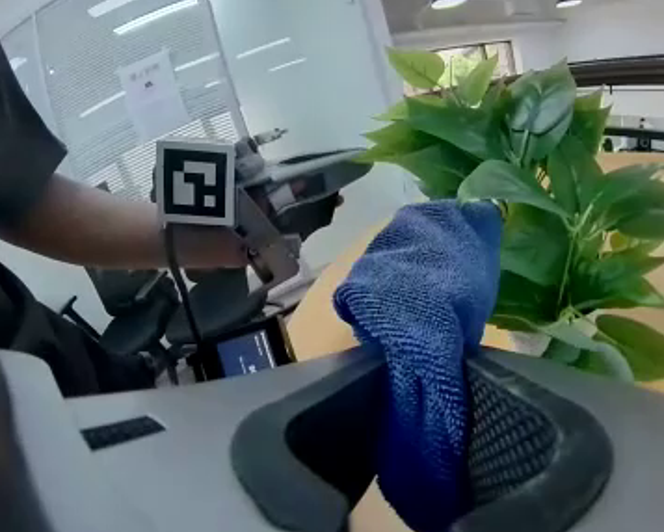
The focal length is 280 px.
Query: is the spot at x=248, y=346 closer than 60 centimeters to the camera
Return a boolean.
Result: true
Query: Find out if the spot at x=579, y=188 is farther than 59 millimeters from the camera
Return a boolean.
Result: true
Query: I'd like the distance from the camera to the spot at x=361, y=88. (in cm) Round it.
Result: about 167 centimeters
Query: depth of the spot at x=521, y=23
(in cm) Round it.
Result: about 353 centimeters
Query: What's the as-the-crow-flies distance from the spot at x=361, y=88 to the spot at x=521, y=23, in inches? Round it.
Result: about 218 inches
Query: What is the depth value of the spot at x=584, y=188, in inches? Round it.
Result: about 5 inches
